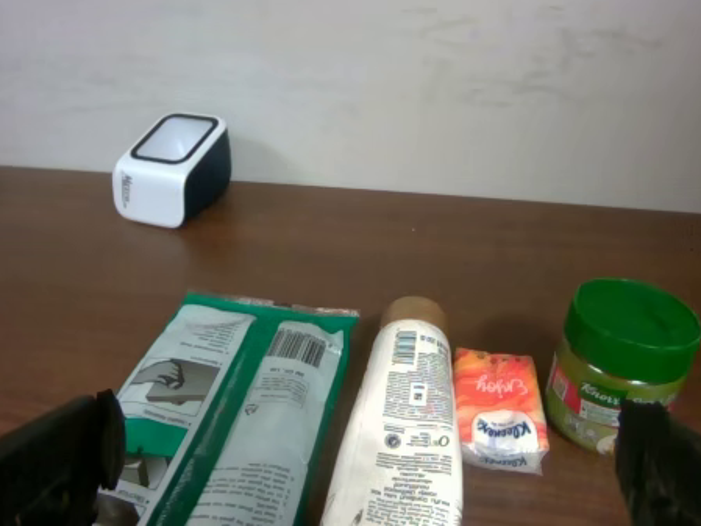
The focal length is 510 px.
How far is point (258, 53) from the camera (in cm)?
57.8
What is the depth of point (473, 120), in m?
0.584
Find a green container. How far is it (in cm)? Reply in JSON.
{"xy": [628, 347], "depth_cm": 25.7}
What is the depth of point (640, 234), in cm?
54.7
